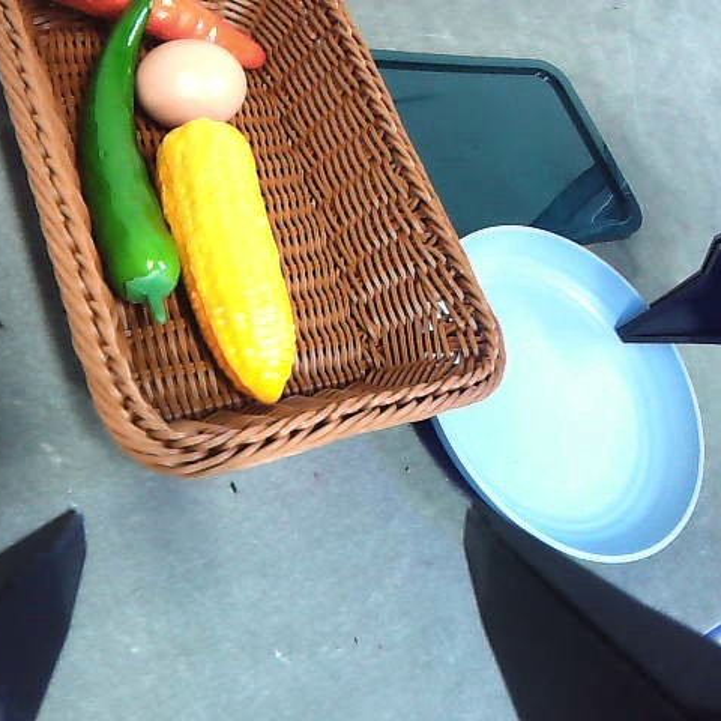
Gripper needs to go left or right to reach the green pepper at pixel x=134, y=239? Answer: left
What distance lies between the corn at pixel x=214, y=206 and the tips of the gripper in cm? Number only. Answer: 20.8
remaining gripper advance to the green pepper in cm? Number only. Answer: 18.9
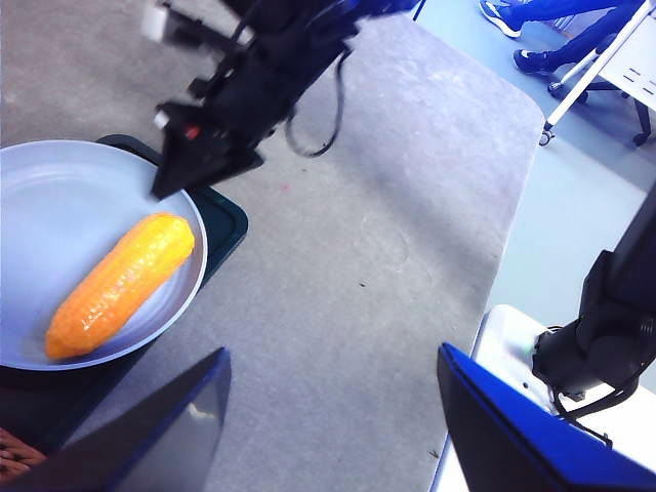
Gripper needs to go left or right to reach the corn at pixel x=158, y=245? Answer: left
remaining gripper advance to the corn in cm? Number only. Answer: 24.5
